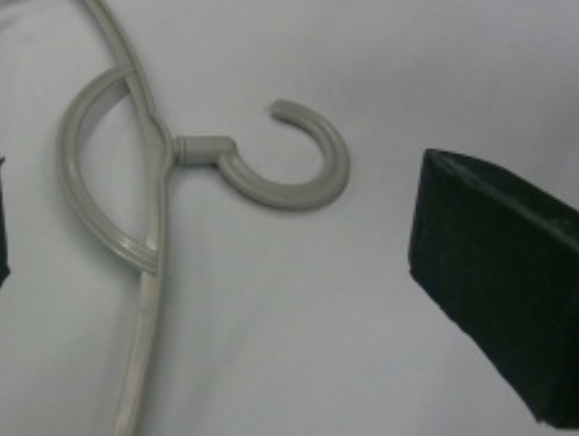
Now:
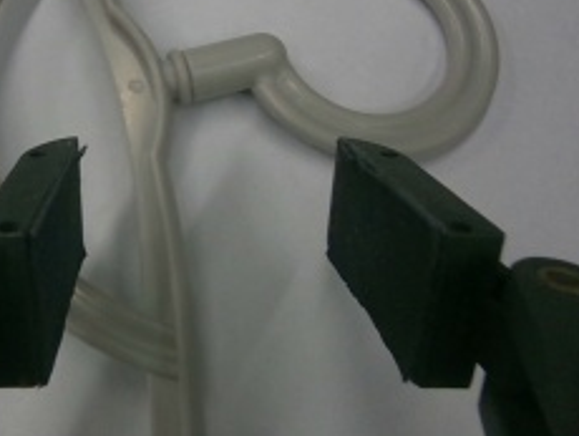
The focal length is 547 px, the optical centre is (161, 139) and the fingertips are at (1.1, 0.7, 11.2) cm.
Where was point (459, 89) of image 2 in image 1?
[327, 178]
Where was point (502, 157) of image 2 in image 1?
[346, 217]
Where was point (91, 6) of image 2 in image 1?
[140, 110]
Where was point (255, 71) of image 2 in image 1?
[219, 152]
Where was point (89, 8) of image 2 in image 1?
[139, 112]
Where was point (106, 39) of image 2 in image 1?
[145, 126]
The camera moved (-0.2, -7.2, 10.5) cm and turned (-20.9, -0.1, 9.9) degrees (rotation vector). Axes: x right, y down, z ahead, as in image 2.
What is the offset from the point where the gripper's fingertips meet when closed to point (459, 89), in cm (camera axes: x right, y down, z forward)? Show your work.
Match in image 1: (327, 178)
Lens distortion: small
With the camera's turn undone = (327, 178) rotated by (20.9, 0.1, -9.9) degrees = (323, -57)
Shift in y = -57 − 89 = -146 px
Pixels from centre = -57 − 139 = -196 px
Depth = (focal length × move down − pixels from centre × move ahead) / shift = (547 × (-7.2) − (-196) × 10.5) / (-146) = (-3938.4 − (-2058)) / (-146) = -1880.4 / (-146) = 12.9 cm
Right of the camera = (x − centre x) × depth / focal length = (459 − 161) × 12.9 / 547 = 7.0 cm
Down from the camera = (y − centre y) × depth / focal length = (89 − 139) × 12.9 / 547 = -1.2 cm
Offset = (right, down, depth) − fingertips = (7.0, -1.2, 12.9) − (1.1, 0.7, 11.2) = (5.9, -1.9, 1.7) cm
If I closed now, would that point be between the fingertips? no
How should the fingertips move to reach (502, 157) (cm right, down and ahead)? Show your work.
Match in image 1: (346, 217)
Lens distortion: small
With the camera's turn undone = (346, 217) rotated by (20.9, 0.1, -9.9) degrees = (345, -19)
Shift in y = -19 − 157 = -176 px
Pixels from centre = -19 − 139 = -158 px
Depth = (focal length × move down − pixels from centre × move ahead) / shift = (547 × (-7.2) − (-158) × 10.5) / (-176) = (-3938.4 − (-1659)) / (-176) = -2279.4 / (-176) = 13.0 cm
Right of the camera = (x − centre x) × depth / focal length = (502 − 161) × 13.0 / 547 = 8.1 cm
Down from the camera = (y − centre y) × depth / focal length = (157 − 139) × 13.0 / 547 = 0.4 cm
Offset = (right, down, depth) − fingertips = (8.1, 0.4, 13.0) − (1.1, 0.7, 11.2) = (7.0, -0.3, 1.8) cm
If I closed now, would that point be between the fingertips? no
